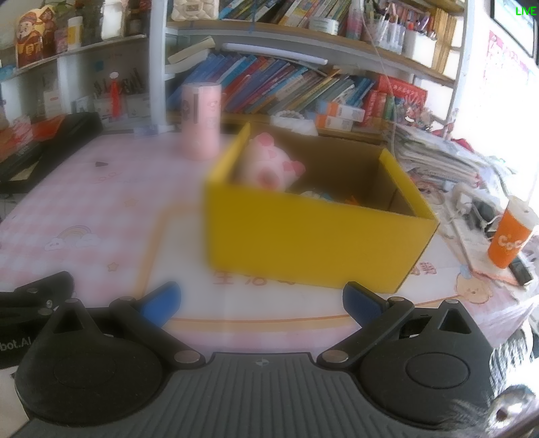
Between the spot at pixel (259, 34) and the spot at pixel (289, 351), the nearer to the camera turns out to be the spot at pixel (289, 351).
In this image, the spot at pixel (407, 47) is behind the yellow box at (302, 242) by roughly 25.5cm.
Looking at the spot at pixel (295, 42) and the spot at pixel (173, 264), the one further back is the spot at pixel (295, 42).
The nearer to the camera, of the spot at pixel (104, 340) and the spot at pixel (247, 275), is the spot at pixel (104, 340).
